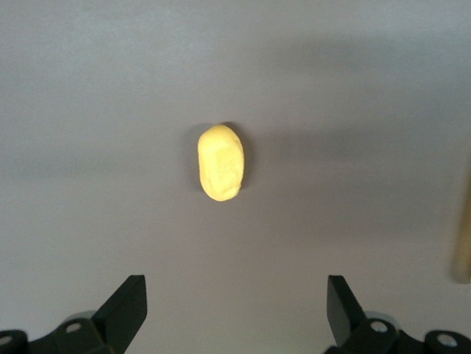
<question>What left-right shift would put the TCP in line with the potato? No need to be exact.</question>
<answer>Left by 3 centimetres</answer>
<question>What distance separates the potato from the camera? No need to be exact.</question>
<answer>34 centimetres</answer>
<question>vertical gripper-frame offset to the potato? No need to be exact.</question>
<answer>Up by 7 centimetres</answer>
